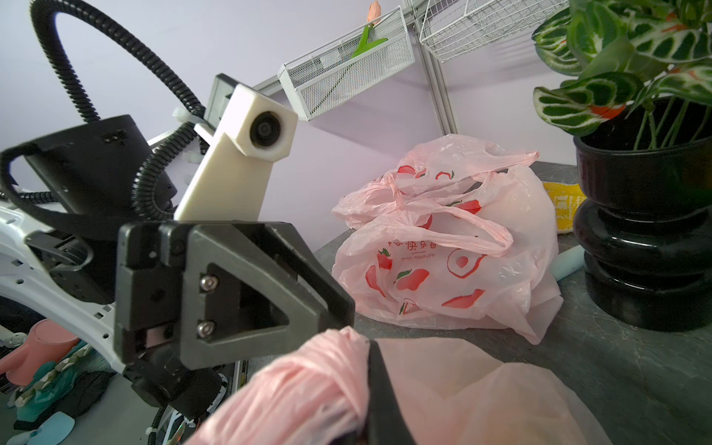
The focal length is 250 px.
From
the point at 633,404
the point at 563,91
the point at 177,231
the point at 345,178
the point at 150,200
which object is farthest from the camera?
the point at 345,178

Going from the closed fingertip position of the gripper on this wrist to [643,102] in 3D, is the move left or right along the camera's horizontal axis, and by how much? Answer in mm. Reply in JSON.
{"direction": "right", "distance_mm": 200}

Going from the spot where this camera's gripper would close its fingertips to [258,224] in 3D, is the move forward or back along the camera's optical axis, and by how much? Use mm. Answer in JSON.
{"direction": "forward", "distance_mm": 53}

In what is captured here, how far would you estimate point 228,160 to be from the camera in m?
0.136

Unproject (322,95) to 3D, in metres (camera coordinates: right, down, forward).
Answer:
(-0.069, -0.222, 0.493)

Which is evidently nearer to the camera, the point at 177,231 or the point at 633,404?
the point at 177,231

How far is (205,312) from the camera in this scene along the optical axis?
0.116m

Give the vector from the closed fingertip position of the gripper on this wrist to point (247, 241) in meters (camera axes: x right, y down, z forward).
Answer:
(-0.054, -0.039, 0.026)

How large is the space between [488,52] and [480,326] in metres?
0.541

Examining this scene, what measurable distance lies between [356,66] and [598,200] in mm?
444

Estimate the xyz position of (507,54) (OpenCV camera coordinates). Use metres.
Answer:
(0.312, -0.313, 0.518)

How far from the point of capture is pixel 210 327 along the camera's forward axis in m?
0.119

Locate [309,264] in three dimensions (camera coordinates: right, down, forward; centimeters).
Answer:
(-2.6, 2.4, 13.3)

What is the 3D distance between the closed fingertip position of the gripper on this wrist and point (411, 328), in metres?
0.298

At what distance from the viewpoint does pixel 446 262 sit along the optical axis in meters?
0.414

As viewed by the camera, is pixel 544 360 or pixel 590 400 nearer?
pixel 590 400

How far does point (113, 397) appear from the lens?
0.527 metres

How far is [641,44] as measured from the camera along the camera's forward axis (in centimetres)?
13.8

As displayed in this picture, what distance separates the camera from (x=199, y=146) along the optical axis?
6.32 inches

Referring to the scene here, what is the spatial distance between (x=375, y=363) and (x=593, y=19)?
0.763ft

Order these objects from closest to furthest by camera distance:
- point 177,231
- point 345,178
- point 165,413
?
point 177,231
point 165,413
point 345,178

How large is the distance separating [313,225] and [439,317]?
1.473 feet

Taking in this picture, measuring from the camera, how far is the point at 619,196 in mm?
201

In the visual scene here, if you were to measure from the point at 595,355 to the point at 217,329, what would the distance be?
1.095 ft

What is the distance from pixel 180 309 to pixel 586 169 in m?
0.312

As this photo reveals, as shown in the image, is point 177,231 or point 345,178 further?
point 345,178

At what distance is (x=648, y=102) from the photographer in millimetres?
172
